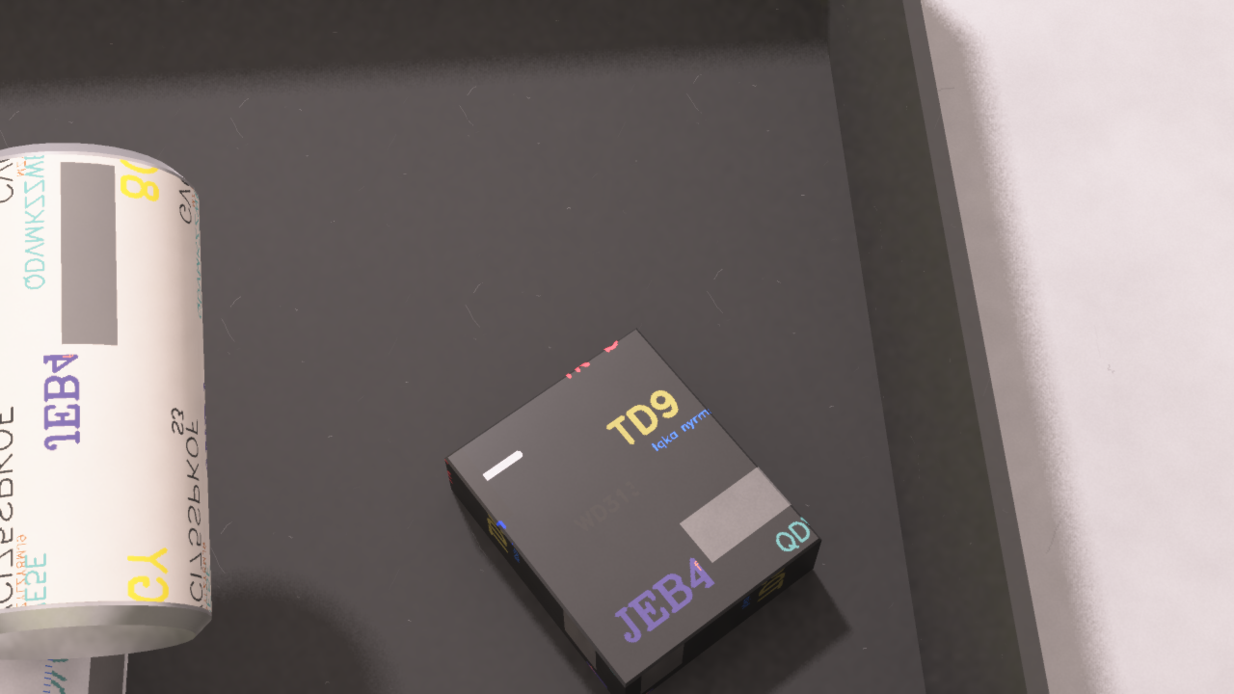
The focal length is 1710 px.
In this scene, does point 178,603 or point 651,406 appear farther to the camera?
point 651,406

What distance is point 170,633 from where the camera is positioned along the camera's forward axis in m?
0.42

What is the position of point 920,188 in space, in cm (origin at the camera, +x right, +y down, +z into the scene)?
(8.7, -4.5, 48.8)

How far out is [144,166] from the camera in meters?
0.44

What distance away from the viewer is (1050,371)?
0.57m

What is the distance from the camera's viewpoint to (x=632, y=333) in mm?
548

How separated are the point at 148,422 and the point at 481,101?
0.24 m

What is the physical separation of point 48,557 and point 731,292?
264mm

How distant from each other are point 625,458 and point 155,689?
0.16 meters

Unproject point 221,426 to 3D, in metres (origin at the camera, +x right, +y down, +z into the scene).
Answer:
(-0.130, 0.026, 0.562)

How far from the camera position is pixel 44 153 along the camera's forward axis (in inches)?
16.74

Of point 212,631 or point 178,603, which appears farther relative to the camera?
point 212,631

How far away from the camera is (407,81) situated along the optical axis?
0.63 metres

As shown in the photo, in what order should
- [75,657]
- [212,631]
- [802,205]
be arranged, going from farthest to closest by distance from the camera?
[802,205] > [212,631] > [75,657]

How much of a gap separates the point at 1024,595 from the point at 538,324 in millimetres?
219

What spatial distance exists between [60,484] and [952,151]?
1.136 ft

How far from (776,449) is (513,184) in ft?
0.45

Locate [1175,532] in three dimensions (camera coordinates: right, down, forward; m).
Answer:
(0.179, 0.060, 0.549)

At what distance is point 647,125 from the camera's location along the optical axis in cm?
61.7

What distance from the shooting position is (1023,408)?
0.57 metres

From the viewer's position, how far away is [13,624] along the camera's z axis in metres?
0.40

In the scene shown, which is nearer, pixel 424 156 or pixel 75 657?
pixel 75 657

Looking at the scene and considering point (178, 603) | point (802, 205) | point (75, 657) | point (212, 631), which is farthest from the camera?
point (802, 205)
